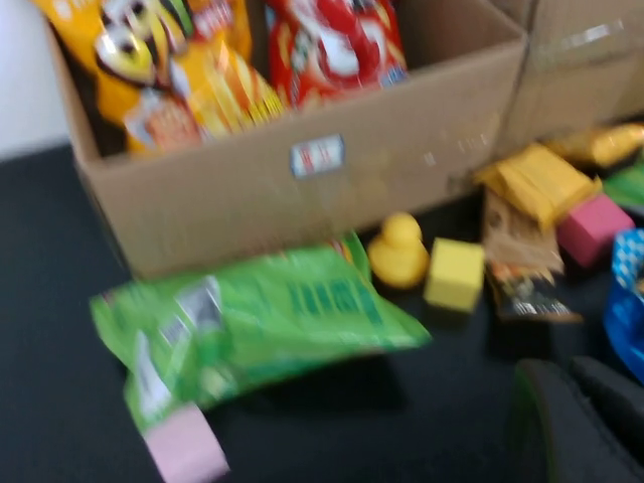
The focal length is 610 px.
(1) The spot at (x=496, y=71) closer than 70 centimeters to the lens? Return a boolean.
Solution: True
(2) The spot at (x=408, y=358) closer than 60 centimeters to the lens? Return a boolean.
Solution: True
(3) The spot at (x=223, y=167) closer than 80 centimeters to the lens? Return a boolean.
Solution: True
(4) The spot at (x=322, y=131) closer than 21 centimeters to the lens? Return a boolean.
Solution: False
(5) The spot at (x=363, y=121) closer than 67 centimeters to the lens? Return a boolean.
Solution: True
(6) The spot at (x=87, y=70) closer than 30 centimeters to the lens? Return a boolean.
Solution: False
